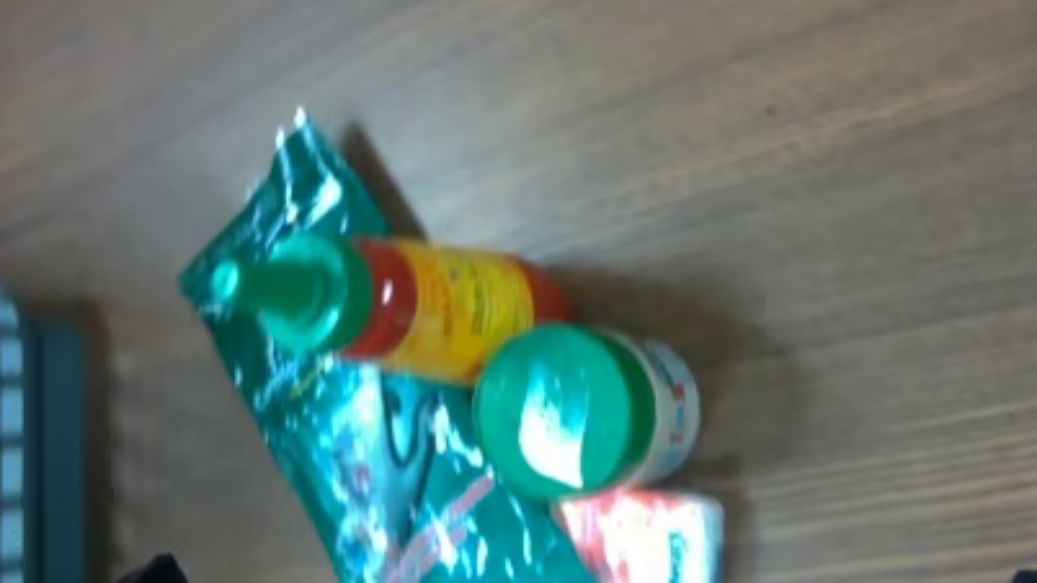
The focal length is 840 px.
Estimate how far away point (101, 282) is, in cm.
55.3
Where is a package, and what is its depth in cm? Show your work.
Position in the image: (643, 532)
Edges: (582, 556), (718, 568)
Size in pixels = √((718 - 582)² + (568 - 556)²) = 137 px
True size ≈ 5.8 cm
Distance from the camera = focal length · true size / size in pixels = 840 · 5.8 / 137 = 35.6 cm
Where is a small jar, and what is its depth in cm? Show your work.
Position in the image: (586, 395)
Edges: (586, 328), (586, 491)
Size in pixels = 491 - 328 = 163 px
True size ≈ 5.8 cm
Distance from the camera = focal length · true size / size in pixels = 840 · 5.8 / 163 = 29.9 cm
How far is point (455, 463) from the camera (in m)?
0.38
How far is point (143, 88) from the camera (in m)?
0.56
